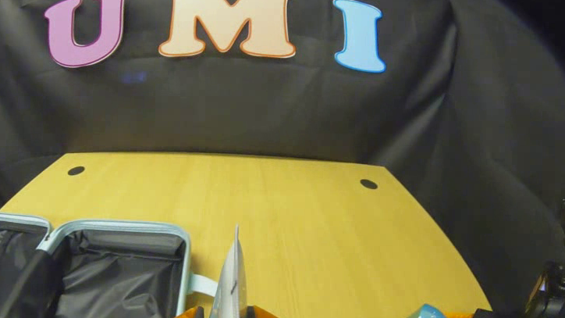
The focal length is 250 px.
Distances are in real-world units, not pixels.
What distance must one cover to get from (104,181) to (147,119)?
231 mm

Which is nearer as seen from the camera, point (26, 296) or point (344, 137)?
point (26, 296)

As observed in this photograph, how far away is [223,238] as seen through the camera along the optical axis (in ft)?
1.292

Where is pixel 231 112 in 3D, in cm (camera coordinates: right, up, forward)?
(-13.3, 14.8, 66.3)

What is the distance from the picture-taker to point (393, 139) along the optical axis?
79.5cm

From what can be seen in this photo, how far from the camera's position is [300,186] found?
0.602 meters

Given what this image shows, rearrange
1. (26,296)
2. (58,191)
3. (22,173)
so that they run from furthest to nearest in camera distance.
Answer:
(22,173) → (58,191) → (26,296)

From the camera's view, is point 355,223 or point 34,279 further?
point 355,223

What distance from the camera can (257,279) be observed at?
0.323 m

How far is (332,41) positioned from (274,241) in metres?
0.602

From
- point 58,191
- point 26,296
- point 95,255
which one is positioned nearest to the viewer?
point 26,296

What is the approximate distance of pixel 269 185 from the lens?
1.924 feet

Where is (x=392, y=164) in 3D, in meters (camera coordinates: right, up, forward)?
(0.393, -0.004, 0.836)

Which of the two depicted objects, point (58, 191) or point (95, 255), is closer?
point (95, 255)

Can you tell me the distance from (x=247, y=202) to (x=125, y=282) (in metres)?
0.305

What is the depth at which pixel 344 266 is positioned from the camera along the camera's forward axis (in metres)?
0.376

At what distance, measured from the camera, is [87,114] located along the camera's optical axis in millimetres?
562

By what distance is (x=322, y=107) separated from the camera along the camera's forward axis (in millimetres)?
706

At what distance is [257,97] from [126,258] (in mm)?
538

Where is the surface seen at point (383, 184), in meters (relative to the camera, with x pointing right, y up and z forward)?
(0.299, -0.071, 0.690)

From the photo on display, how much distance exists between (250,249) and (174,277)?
0.459 ft

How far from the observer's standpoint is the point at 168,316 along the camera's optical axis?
0.724 ft

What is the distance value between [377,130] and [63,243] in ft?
2.806
